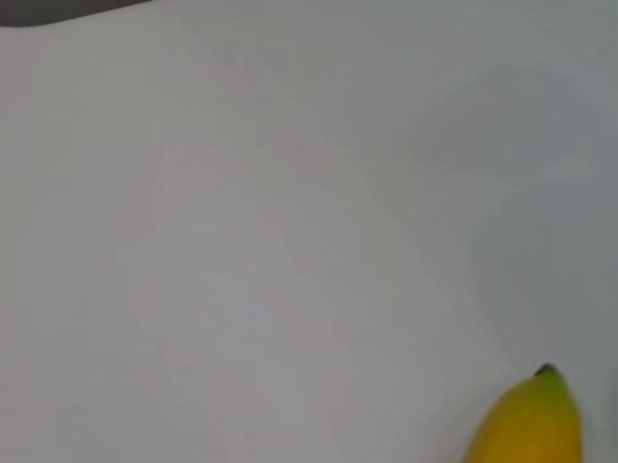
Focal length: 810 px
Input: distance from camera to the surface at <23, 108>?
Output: 405 mm
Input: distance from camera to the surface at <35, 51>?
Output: 429 mm
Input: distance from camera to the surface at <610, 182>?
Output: 387 mm
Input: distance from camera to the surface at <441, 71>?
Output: 433 mm
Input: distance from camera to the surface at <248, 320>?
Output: 335 mm
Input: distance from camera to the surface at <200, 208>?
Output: 371 mm
